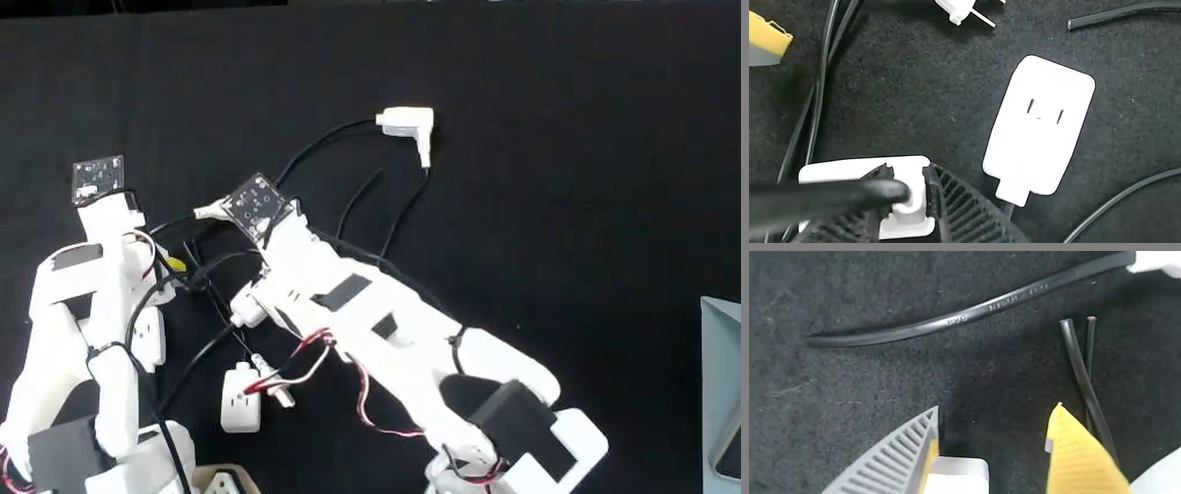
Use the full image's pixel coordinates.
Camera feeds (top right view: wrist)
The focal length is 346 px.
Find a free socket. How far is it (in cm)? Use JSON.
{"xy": [1039, 131], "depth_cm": 13.0}
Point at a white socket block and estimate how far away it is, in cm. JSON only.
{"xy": [833, 172], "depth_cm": 12.9}
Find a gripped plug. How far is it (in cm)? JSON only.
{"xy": [910, 208], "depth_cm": 12.0}
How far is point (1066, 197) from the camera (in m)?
0.145
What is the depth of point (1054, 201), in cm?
14.5
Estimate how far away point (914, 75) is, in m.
0.151
